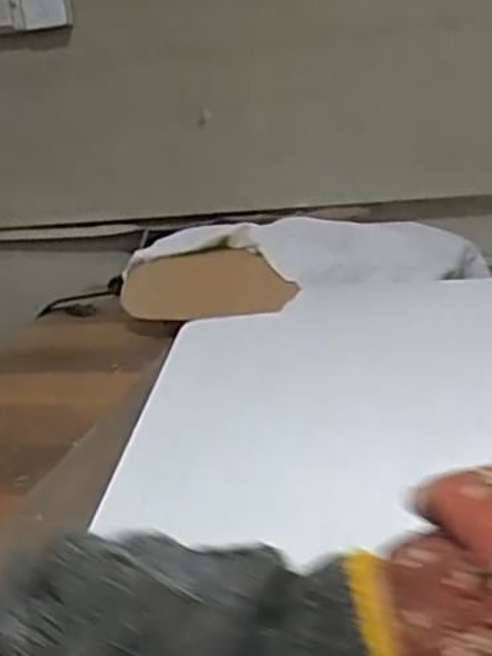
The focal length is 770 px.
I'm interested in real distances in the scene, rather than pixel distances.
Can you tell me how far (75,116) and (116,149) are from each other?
125 mm

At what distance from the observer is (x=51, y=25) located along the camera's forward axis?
4.980ft

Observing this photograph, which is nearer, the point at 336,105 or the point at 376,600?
the point at 376,600

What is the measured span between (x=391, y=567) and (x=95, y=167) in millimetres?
1739

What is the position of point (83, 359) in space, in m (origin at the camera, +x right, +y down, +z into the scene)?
(-0.242, 0.047, 1.144)

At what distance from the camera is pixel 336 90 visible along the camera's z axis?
1692 millimetres

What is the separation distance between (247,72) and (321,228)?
0.628 metres

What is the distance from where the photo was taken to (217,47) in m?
1.605

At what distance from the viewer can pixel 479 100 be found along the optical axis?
160.9 centimetres

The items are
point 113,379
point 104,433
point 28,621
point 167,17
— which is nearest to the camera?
point 28,621

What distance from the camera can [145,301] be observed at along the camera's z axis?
3.958 ft

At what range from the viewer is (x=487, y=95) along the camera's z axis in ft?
5.191

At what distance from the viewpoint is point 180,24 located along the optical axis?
5.091ft

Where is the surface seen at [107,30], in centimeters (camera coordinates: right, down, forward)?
(-27.2, -58.0, 155.1)

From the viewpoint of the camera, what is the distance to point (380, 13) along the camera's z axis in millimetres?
1469

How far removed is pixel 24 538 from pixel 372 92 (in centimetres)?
128.4

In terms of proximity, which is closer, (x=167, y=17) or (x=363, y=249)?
(x=363, y=249)

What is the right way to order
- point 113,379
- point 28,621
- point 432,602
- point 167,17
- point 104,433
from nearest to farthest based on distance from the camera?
point 432,602 < point 28,621 < point 104,433 < point 113,379 < point 167,17

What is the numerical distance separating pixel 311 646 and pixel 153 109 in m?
1.668

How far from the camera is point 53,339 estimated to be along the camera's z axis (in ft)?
4.110

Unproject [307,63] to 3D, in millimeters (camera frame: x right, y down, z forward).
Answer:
(127, -549, 1649)

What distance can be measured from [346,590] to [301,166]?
1783 mm

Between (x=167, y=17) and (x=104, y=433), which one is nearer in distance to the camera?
(x=104, y=433)
